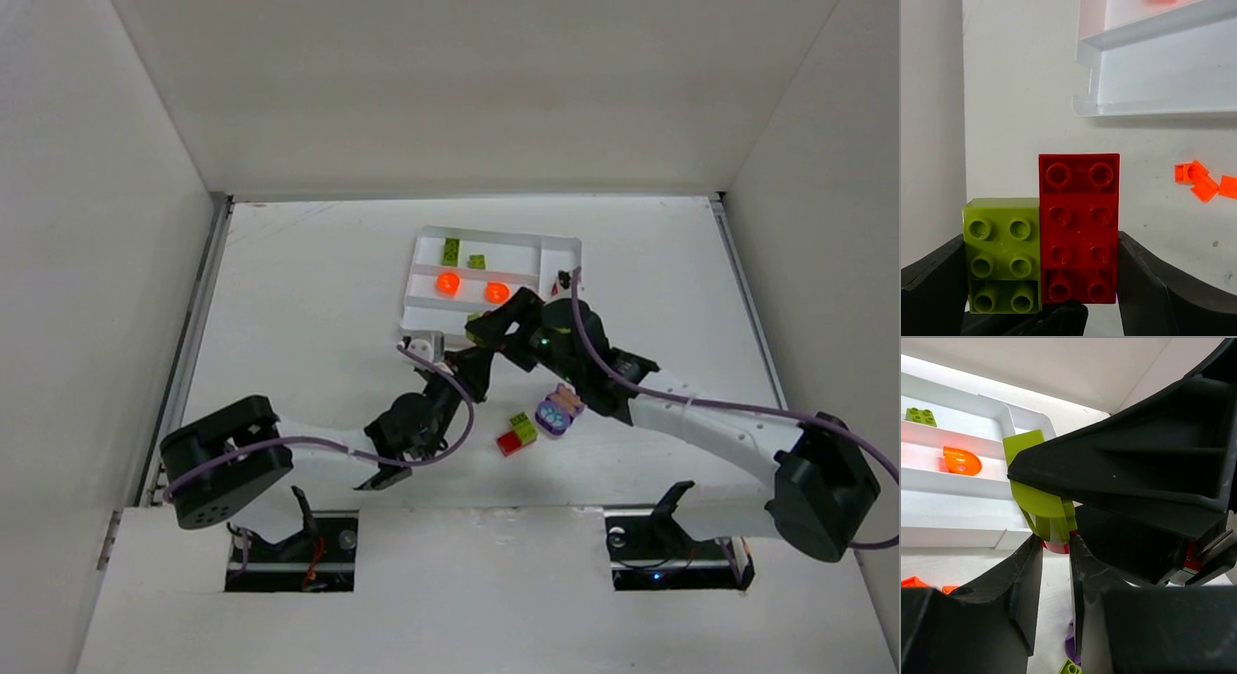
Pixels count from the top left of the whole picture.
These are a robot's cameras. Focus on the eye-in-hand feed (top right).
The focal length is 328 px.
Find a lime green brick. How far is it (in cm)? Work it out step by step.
Position in the image: (1003, 254)
Opposite edges: (1000, 199), (1003, 313)
Apparent size = √((1003 - 1000)² + (313 - 199)²) = 114 px
Physical size ≈ 4.8 cm
Depth = focal length · physical size / apparent size = 328 · 4.8 / 114 = 13.8 cm
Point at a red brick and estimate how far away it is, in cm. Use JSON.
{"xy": [1078, 228], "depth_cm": 12.9}
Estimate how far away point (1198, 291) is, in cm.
7.9
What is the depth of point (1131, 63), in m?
0.320
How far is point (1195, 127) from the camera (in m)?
0.273
